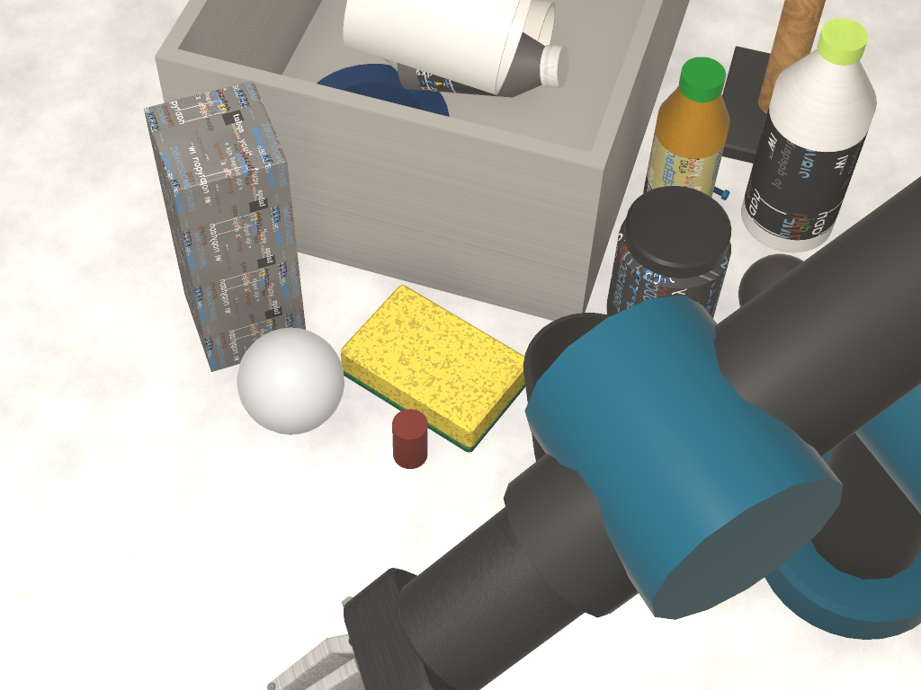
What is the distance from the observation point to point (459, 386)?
39.23 inches

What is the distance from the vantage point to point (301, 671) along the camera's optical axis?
729mm

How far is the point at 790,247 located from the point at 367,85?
1.131 ft

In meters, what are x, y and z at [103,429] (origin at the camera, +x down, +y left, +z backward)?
(0.057, 0.240, -1.007)

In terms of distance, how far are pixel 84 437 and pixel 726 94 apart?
0.554m

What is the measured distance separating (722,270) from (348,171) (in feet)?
0.844

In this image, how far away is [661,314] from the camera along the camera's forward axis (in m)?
0.632

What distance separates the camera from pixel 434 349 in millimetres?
1013

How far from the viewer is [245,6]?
3.521 feet

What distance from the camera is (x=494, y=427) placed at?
101.4 centimetres

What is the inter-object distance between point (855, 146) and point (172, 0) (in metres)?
0.574

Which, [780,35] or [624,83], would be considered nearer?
[624,83]

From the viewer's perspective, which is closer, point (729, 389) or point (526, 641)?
point (729, 389)

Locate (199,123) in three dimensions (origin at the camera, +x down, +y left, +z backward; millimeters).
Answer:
(-134, 158, -905)

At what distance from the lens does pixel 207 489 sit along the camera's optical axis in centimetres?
98.3

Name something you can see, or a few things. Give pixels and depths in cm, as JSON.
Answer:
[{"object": "jar", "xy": [671, 250], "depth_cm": 97.3}, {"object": "ball", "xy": [290, 381], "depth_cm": 95.5}]

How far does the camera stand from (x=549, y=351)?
956 millimetres

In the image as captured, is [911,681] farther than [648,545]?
Yes
